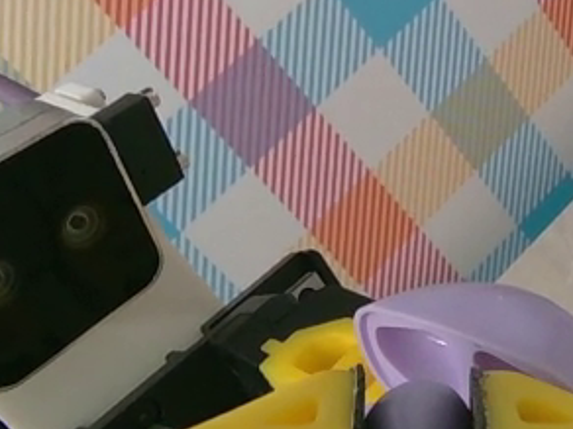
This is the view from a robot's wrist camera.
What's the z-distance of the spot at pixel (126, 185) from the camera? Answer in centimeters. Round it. Looks like 16 centimeters.
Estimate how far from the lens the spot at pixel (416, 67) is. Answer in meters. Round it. I'd estimate 0.77 meters.
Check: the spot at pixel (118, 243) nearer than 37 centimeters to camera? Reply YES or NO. YES.
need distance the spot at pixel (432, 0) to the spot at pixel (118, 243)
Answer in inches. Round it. My estimate is 26 inches.
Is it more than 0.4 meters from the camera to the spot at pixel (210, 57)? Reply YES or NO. YES.
